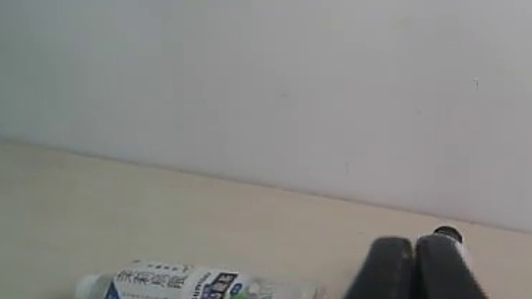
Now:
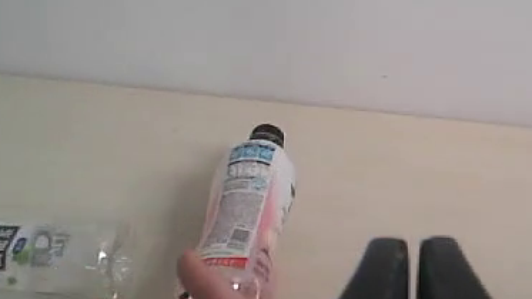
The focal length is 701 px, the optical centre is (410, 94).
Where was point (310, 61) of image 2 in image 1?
[490, 178]
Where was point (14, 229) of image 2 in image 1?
[233, 276]
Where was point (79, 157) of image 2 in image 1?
[281, 242]
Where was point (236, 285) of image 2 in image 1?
out of view
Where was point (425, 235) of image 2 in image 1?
out of view
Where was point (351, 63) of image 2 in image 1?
[530, 181]
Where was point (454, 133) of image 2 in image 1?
out of view
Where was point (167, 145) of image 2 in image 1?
[356, 241]
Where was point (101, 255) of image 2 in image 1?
out of view
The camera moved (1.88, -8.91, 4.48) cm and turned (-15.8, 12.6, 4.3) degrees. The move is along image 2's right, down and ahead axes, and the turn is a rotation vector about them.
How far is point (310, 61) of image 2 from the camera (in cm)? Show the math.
Same point in image 1: (490, 178)
Lens distortion: small
Without the rotation = (490, 178) rotated by (15.8, -12.6, -4.3) degrees = (333, -18)
Parallax in y = -18 − 61 = -79 px
Pixels from centre = -18 − 94 = -112 px
Depth = (focal length × move down − pixels from centre × move ahead) / parallax = (701 × (-8.91) − (-112) × 4.48) / (-79) = (-6245.91 − (-501.76)) / (-79) = -5744.15 / (-79) = 72.7 cm
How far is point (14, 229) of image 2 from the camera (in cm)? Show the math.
Same point in image 1: (233, 276)
Lens distortion: too large to triangulate
Depth ≈ 50.3 cm
